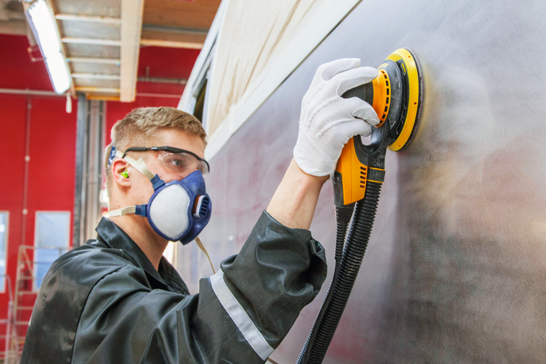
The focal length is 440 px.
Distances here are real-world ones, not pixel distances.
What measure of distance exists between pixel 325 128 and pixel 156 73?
8.06 m

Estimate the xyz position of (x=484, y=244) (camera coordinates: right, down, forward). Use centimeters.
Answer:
(28, 8, 57)

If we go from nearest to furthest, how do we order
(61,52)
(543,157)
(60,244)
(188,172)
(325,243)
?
(543,157) < (325,243) < (188,172) < (61,52) < (60,244)

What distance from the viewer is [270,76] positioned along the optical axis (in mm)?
1504

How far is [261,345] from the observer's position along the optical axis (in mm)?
726

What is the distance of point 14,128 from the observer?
7651mm

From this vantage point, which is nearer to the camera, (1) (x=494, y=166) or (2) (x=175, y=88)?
(1) (x=494, y=166)

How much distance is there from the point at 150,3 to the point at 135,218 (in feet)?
20.8

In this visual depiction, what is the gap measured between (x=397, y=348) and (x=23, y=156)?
831 cm

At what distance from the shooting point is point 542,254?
0.49 metres

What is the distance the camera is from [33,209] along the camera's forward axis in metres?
7.60

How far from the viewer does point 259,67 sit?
5.43ft

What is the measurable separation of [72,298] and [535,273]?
2.86ft

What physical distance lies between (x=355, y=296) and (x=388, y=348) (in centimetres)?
17

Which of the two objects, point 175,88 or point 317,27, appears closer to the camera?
point 317,27

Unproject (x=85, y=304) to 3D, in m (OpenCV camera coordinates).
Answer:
(-0.39, 0.25, 0.92)

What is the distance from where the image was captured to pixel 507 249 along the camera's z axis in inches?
21.0

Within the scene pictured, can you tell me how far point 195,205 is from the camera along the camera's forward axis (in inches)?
53.8

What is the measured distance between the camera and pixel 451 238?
63 centimetres

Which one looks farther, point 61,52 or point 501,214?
point 61,52

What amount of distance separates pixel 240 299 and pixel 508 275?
408mm

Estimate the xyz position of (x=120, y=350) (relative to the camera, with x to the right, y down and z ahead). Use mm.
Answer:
(-284, 314, 828)

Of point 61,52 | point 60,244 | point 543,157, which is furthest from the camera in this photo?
point 60,244
